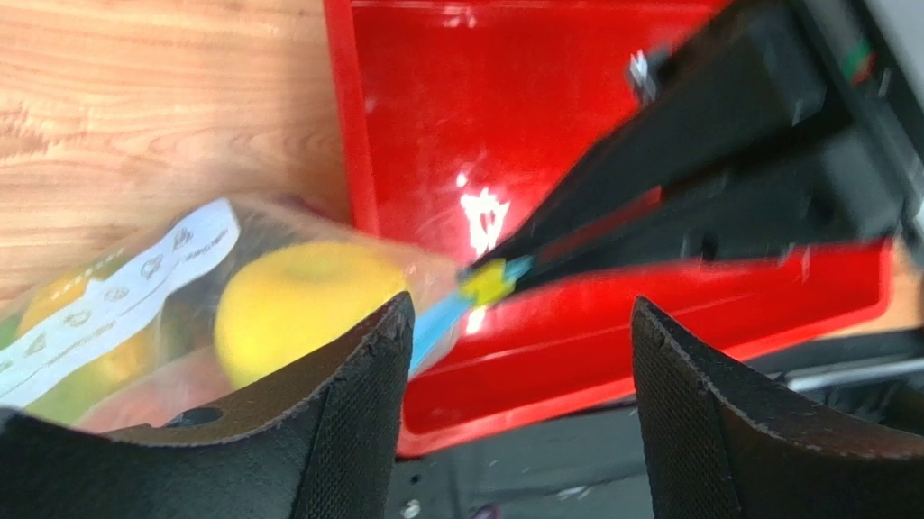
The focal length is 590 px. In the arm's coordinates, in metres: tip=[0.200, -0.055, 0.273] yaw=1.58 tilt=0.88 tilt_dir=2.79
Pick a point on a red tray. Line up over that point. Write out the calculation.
Red tray: pixel (490, 28)
Going straight down, the gripper lands at: (484, 290)
Error right in the picture ≈ 0.084 m
Error up in the picture ≈ 0.145 m
Picture right, in the arm's axes = (cos(yaw), sin(yaw)) = (cos(1.58), sin(1.58)) = (-0.009, 1.000)
Picture up, in the arm's axes = (-sin(yaw), cos(yaw)) = (-1.000, -0.009)
Move = error right · picture right + error up · picture up = 0.084 · (-0.009, 1.000) + 0.145 · (-1.000, -0.009) = (-0.146, 0.083) m
Goal = tip + move = (0.200, -0.055) + (-0.146, 0.083) = (0.054, 0.028) m
Distance to move = √((-0.146)² + 0.083²) = 0.168 m
Lined up before the move (within 0.02 m)? 0.168 ≥ 0.02, so no
